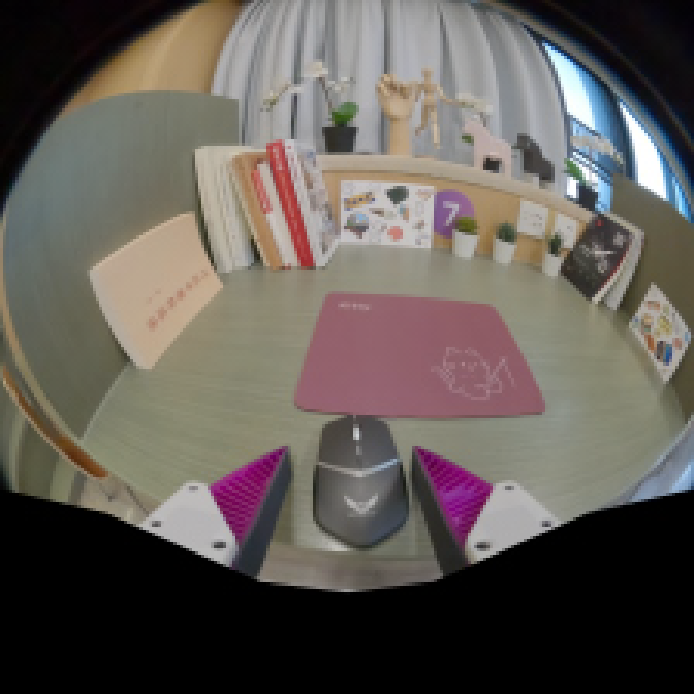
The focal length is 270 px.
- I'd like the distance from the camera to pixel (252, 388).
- 0.263 meters
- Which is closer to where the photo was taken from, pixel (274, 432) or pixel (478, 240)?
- Pixel (274, 432)
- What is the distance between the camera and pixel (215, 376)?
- 0.275 meters
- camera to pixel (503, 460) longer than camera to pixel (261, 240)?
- No
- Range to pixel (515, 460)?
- 0.190 meters
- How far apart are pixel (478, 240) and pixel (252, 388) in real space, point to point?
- 0.600 meters
